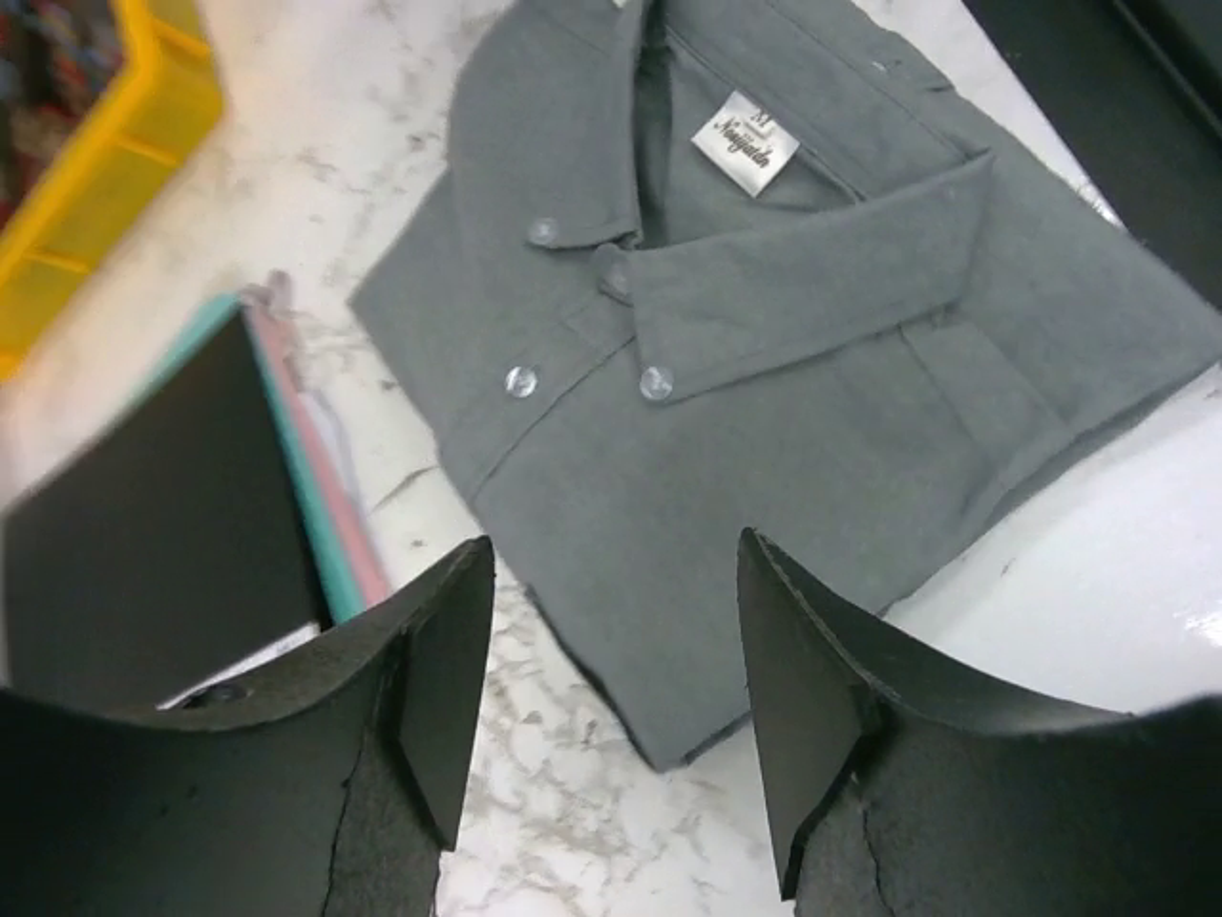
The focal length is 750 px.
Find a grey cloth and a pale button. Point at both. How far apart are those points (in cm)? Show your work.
Grey cloth: pixel (888, 342), depth ≈ 23.8 cm
Pale button: pixel (520, 381), depth ≈ 29.8 cm
Gap across the image ≈ 12.6 cm
Depth gap = 29.8 − 23.8 = 6.0 cm
Distance = √(gap across the image² + depth gap²) = √(12.6² + 6.0²) = 14.0 cm
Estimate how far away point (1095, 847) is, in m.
0.043
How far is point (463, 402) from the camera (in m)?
0.314
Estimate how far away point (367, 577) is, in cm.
38.5
